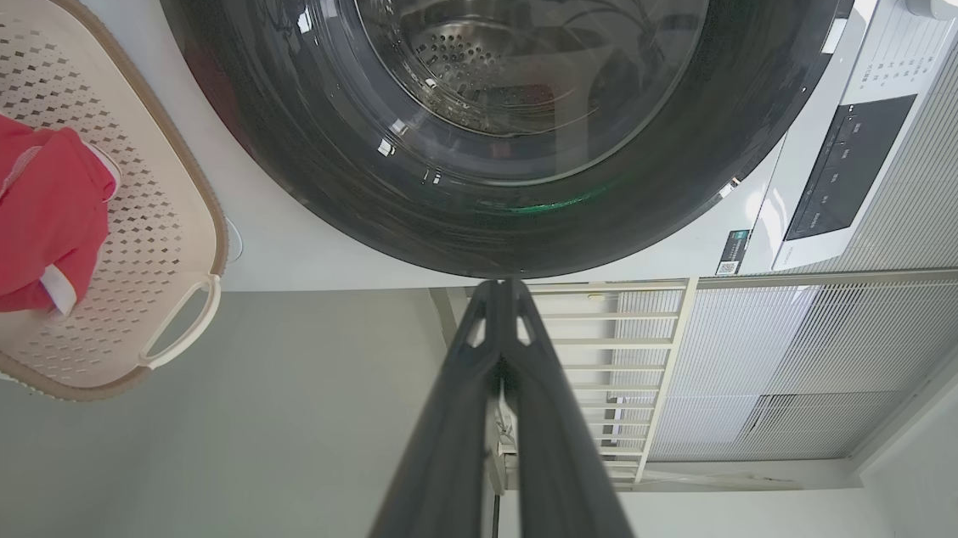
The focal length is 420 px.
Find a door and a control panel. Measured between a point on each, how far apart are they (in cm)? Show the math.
Door: pixel (297, 147), depth ≈ 37.2 cm
Control panel: pixel (841, 173), depth ≈ 36.5 cm
Offset across the image ≈ 49.0 cm
Depth offset = 37.2 − 36.5 = 0.7 cm
Total distance = √(offset across the image² + depth offset²) = √(49.0² + 0.7²) = 49.0 cm
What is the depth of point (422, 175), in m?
0.425
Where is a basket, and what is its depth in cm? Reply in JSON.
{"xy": [169, 207], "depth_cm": 42.9}
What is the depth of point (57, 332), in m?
0.375
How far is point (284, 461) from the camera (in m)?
0.824
